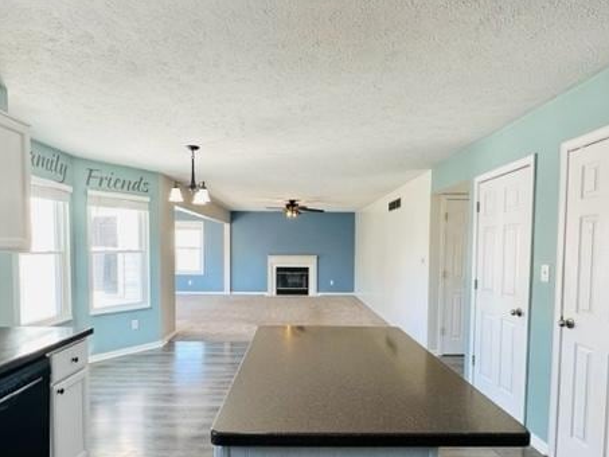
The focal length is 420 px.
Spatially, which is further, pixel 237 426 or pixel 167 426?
pixel 167 426

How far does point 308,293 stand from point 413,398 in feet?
34.8

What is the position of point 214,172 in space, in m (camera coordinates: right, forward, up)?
(-1.20, 5.62, 0.72)

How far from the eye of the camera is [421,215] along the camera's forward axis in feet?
19.1

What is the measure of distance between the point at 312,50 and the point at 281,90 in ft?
1.86

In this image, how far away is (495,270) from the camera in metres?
3.58

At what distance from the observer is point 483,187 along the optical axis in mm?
3861

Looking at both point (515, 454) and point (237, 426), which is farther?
point (515, 454)

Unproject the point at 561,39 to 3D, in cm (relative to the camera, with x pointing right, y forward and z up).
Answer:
(121, 210, 88)

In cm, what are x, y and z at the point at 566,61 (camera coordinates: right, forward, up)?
(138, 233, 87)

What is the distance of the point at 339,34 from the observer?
2046 mm

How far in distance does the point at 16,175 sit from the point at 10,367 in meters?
1.17

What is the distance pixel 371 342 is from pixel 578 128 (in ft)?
5.97

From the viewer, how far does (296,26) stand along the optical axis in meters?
1.98

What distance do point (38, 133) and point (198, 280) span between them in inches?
332

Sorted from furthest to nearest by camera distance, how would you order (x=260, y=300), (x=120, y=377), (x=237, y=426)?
(x=260, y=300) → (x=120, y=377) → (x=237, y=426)

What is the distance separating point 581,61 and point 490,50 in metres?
0.55

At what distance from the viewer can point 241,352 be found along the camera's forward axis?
5.35m

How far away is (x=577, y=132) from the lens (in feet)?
8.66

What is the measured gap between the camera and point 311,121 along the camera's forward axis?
134 inches

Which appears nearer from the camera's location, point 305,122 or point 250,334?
point 305,122

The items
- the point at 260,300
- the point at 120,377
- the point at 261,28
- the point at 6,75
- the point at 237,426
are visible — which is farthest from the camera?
the point at 260,300

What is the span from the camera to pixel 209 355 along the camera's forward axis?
17.0 feet
